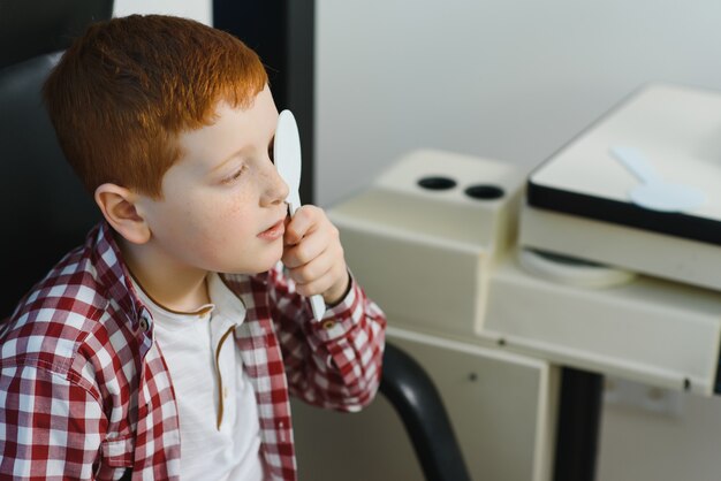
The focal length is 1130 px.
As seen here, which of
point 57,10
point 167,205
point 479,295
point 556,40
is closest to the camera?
point 167,205

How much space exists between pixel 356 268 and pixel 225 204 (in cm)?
46

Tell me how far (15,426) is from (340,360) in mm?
309

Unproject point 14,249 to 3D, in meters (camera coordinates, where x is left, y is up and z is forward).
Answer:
(0.27, -0.01, 0.89)

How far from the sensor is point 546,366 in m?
1.18

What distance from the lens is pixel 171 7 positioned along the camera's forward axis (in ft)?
3.67

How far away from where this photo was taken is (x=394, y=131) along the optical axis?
172 cm

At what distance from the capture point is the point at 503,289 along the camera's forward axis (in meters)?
1.17

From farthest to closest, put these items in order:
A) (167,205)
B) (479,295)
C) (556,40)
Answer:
(556,40) > (479,295) > (167,205)

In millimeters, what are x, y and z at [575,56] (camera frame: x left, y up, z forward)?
(-295, 253, 1561)

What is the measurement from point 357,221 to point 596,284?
0.86ft

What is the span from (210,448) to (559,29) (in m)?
0.87

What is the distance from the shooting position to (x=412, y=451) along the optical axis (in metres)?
1.28

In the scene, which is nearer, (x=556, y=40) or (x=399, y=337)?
(x=399, y=337)

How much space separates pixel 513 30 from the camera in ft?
5.17

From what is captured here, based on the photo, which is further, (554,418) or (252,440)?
(554,418)

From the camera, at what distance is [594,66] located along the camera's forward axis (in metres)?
1.55

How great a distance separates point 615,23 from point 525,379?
22.6 inches

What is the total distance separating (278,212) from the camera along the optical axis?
0.80 metres

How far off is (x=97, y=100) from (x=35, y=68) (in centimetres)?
18

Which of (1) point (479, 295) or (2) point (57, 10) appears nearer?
(2) point (57, 10)

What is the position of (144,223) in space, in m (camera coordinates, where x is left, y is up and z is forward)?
(0.15, 0.01, 0.80)

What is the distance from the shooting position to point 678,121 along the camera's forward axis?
1.29 m
